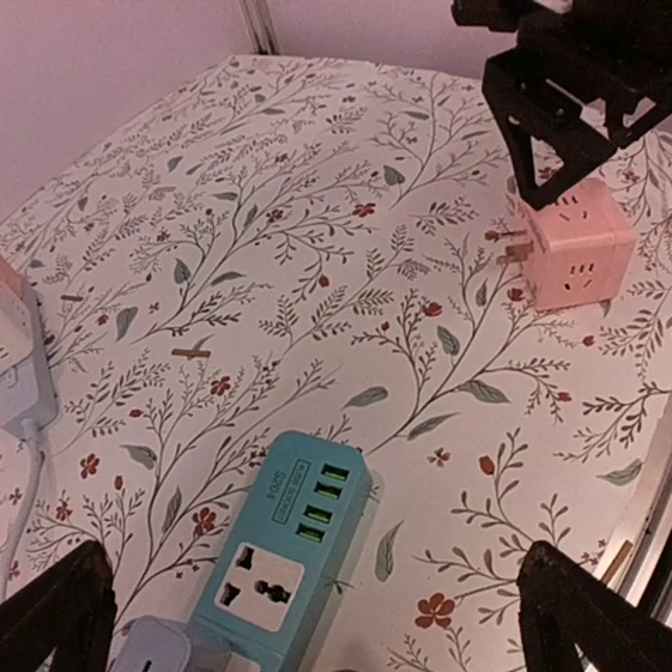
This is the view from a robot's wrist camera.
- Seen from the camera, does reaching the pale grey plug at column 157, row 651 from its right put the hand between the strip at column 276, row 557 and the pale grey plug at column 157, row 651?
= yes
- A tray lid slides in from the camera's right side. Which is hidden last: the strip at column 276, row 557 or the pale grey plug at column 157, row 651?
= the pale grey plug
